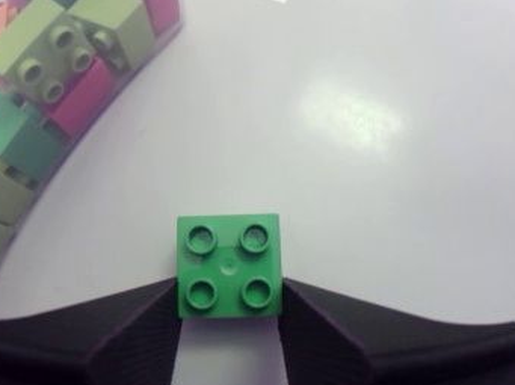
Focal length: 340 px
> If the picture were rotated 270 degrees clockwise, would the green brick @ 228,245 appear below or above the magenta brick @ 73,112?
Above.
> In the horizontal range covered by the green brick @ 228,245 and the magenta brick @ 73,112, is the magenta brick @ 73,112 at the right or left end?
Left.
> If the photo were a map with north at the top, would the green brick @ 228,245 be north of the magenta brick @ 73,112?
No.
